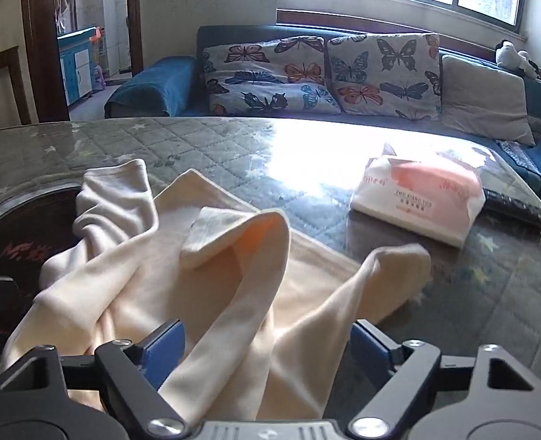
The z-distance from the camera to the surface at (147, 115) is forty-five inches.
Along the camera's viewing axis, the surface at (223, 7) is sixty-four inches out.
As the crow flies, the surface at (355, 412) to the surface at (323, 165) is twelve inches.
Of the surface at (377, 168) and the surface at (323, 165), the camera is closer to the surface at (377, 168).
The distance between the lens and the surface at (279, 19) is seventy-three inches.
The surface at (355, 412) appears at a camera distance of seven inches.
